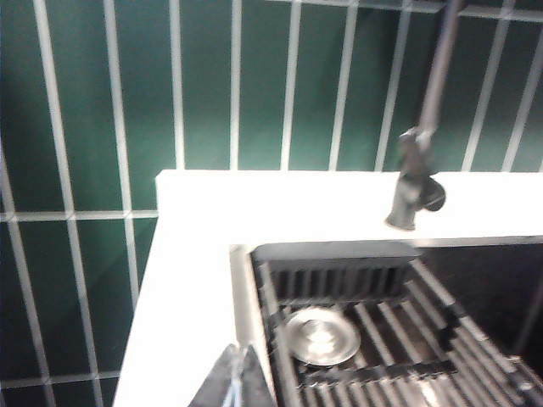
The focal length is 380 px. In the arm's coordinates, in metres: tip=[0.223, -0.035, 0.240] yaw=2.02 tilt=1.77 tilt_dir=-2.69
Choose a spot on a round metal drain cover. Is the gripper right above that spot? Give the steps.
Round metal drain cover: at (320, 336)
Where the gripper would land: below the picture
Gap right in the picture ≈ 0.057 m
Gap up in the picture ≈ 0.275 m
Picture right, in the arm's axes = (cos(yaw), sin(yaw)) = (cos(2.02), sin(2.02)) = (-0.434, 0.901)
Picture up, in the arm's axes = (-sin(yaw), cos(yaw)) = (-0.901, -0.434)
Move = gap right · picture right + gap up · picture up = 0.057 · (-0.434, 0.901) + 0.275 · (-0.901, -0.434) = (-0.273, -0.068) m
New position = tip + move = (0.223, -0.035) + (-0.273, -0.068) = (-0.050, -0.103) m
Length of the move = √((-0.273)² + (-0.068)²) = 0.281 m
Lined up (within 0.02 m)? 0.281 ≥ 0.02, so no
